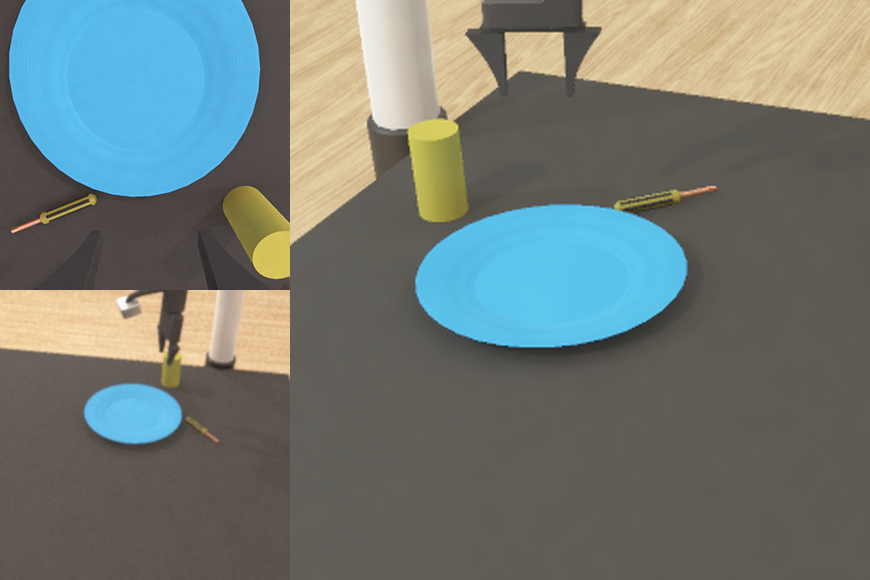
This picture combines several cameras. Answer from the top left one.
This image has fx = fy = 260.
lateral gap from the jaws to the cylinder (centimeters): right: 9.8
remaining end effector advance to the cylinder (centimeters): 6.4
